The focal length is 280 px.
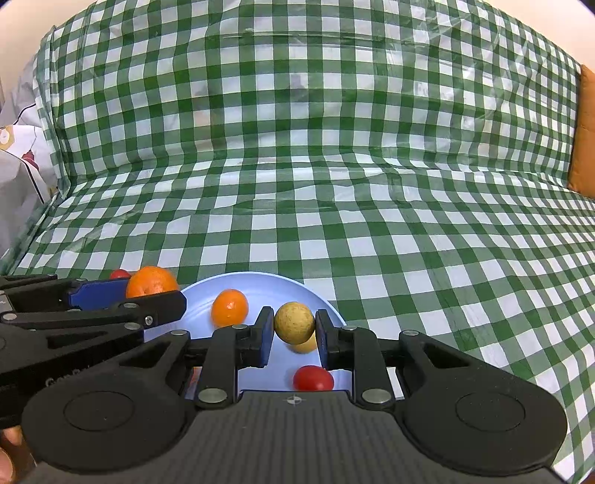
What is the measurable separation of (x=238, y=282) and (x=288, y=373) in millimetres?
109

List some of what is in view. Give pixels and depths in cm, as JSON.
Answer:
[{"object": "pale blue plate", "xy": [260, 287], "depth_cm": 29.0}, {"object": "small yellow fruit", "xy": [295, 322], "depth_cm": 13.5}]

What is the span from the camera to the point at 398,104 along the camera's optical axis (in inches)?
18.70

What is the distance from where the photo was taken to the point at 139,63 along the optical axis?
38.4 cm

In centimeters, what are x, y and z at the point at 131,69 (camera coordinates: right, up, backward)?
(-31.7, 34.8, -38.6)

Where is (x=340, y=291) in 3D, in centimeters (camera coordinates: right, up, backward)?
(5.2, -4.7, -30.9)

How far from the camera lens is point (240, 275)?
289 mm

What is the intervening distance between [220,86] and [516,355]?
618mm

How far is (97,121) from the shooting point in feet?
1.40

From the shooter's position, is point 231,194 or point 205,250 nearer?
point 205,250

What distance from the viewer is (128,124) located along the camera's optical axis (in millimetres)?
451

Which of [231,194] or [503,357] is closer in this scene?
[503,357]

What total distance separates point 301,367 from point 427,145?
0.52m

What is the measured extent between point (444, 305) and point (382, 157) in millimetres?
347

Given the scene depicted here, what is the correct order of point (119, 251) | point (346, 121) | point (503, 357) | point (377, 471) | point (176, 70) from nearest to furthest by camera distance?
point (377, 471) → point (503, 357) → point (119, 251) → point (176, 70) → point (346, 121)

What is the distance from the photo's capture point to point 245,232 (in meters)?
0.37

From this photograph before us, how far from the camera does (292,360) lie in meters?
0.24

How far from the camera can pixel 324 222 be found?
387 millimetres
